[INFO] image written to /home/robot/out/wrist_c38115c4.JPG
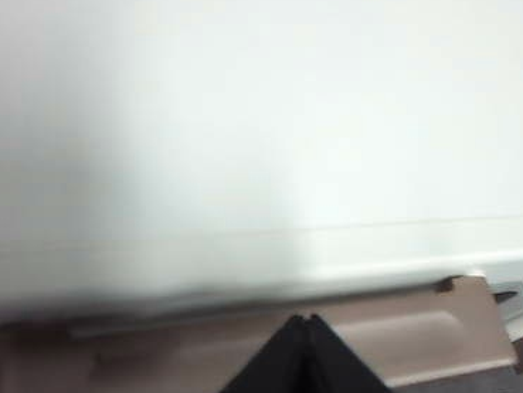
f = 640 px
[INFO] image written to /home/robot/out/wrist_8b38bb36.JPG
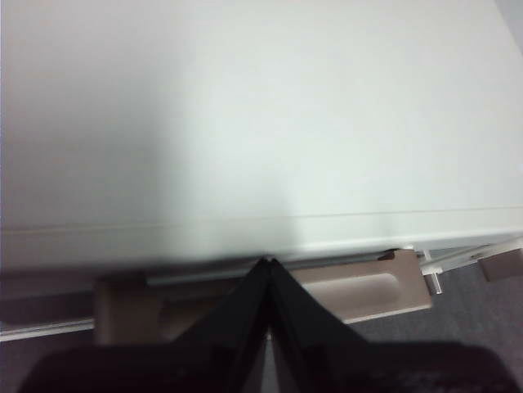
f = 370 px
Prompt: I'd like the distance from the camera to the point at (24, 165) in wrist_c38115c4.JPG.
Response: 152mm

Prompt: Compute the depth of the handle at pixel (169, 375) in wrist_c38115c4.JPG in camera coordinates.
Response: 148mm

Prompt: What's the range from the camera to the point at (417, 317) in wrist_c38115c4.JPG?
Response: 179mm

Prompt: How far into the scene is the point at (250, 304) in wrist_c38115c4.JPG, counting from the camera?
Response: 163mm

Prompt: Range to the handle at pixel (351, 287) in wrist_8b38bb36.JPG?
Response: 151mm

